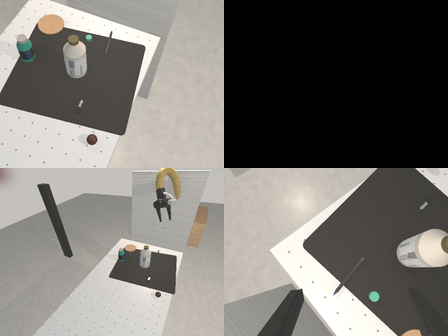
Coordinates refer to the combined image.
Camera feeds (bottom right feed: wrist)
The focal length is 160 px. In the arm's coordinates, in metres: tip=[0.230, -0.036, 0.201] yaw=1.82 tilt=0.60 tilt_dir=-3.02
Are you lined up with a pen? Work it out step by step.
Pen: at (349, 275)
Spot straight below the gripper: (343, 274)
Offset right in the image ≈ 0.012 m
Offset up in the image ≈ -0.002 m
Image right, in the arm's axes = (cos(yaw), sin(yaw)) = (cos(1.82), sin(1.82)) = (-0.247, 0.969)
Image up, in the arm's axes = (-sin(yaw), cos(yaw)) = (-0.969, -0.247)
Move = offset right * image right + offset up * image up = 0.012 * (-0.247, 0.969) + (-0.002) * (-0.969, -0.247) = (-0.001, 0.012) m
Target = tip + move = (0.230, -0.036) + (-0.001, 0.012) = (0.229, -0.024) m
Distance to move = sqrt((-0.001)^2 + 0.012^2) = 0.012 m
Lined up (within 0.02 m)? 0.012 < 0.02, so yes
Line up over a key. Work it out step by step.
Key: at (427, 202)
Spot straight below the gripper: (343, 274)
Offset right in the image ≈ 0.214 m
Offset up in the image ≈ 0.179 m
Image right, in the arm's axes = (cos(yaw), sin(yaw)) = (cos(1.82), sin(1.82)) = (-0.247, 0.969)
Image up, in the arm's axes = (-sin(yaw), cos(yaw)) = (-0.969, -0.247)
Move = offset right * image right + offset up * image up = 0.214 * (-0.247, 0.969) + 0.179 * (-0.969, -0.247) = (-0.226, 0.163) m
Target = tip + move = (0.230, -0.036) + (-0.226, 0.163) = (0.004, 0.127) m
Distance to move = sqrt((-0.226)^2 + 0.163^2) = 0.279 m
Lined up to begin with (within 0.02 m)? 0.279 >= 0.02, so no
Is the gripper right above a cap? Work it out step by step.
Cap: at (374, 296)
Spot straight below the gripper: (343, 274)
Offset right in the image ≈ 0.067 m
Offset up in the image ≈ -0.048 m
Image right, in the arm's axes = (cos(yaw), sin(yaw)) = (cos(1.82), sin(1.82)) = (-0.247, 0.969)
Image up, in the arm's axes = (-sin(yaw), cos(yaw)) = (-0.969, -0.247)
Move = offset right * image right + offset up * image up = 0.067 * (-0.247, 0.969) + (-0.048) * (-0.969, -0.247) = (0.030, 0.077) m
Target = tip + move = (0.230, -0.036) + (0.030, 0.077) = (0.260, 0.041) m
Distance to move = sqrt(0.030^2 + 0.077^2) = 0.083 m
Lined up (within 0.02 m)? 0.083 >= 0.02, so no
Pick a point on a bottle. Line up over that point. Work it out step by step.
Bottle: at (430, 248)
Spot straight below the gripper: (343, 274)
Offset right in the image ≈ 0.139 m
Offset up in the image ≈ 0.045 m
Image right, in the arm's axes = (cos(yaw), sin(yaw)) = (cos(1.82), sin(1.82)) = (-0.247, 0.969)
Image up, in the arm's axes = (-sin(yaw), cos(yaw)) = (-0.969, -0.247)
Move = offset right * image right + offset up * image up = 0.139 * (-0.247, 0.969) + 0.045 * (-0.969, -0.247) = (-0.078, 0.124) m
Target = tip + move = (0.230, -0.036) + (-0.078, 0.124) = (0.152, 0.088) m
Distance to move = sqrt((-0.078)^2 + 0.124^2) = 0.146 m
Lined up to begin with (within 0.02 m)? 0.146 >= 0.02, so no
